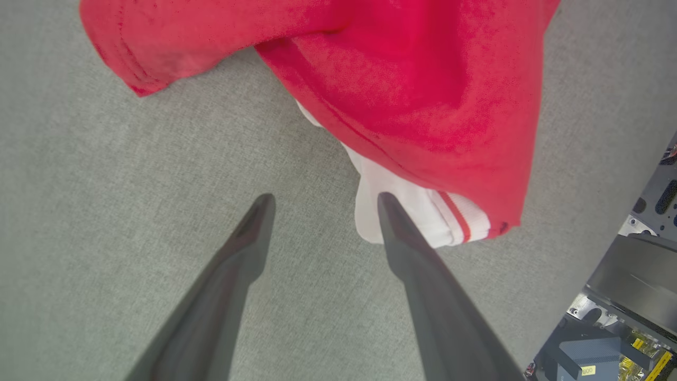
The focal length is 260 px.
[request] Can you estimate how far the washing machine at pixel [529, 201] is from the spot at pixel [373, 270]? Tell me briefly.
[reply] I don't see any washing machine in this image.
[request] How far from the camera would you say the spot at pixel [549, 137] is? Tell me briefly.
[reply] The spot at pixel [549, 137] lies at roughly 16.1 cm from the camera.
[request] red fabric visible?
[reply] Yes
